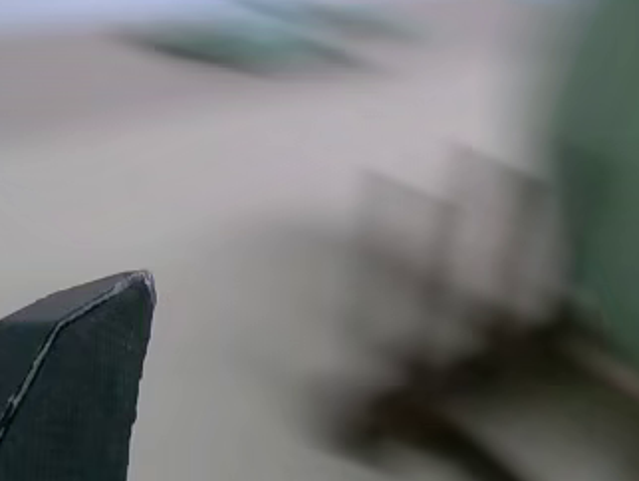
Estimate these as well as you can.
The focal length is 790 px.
Work out how far pixel (598, 203) is from pixel (344, 410).
1. 2 in
2. 4 in
3. 1 in
2. 4 in
Estimate how far pixel (638, 402) lies from pixel (445, 386) in the physical scene.
1. 3 in
2. 7 in
1. 3 in
Tell me how far into the scene pixel (457, 434) sits, measured from the camera.
1. 10 in
2. 21 in
1. 10 in
What depth would a depth sensor at the camera report for pixel (638, 402)?
1. 11 in
2. 5 in
1. 11 in
How far off is pixel (540, 161) from whoever took this picture?
1. 15 in
2. 11 in
2. 11 in
How far away does pixel (598, 203) sit from the point where this was shot?
1. 4 in
2. 6 in
3. 10 in
3. 10 in
